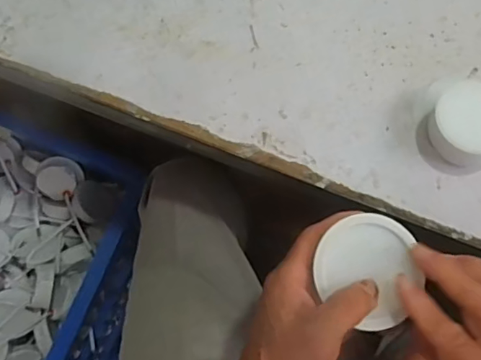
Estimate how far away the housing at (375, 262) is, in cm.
32.6
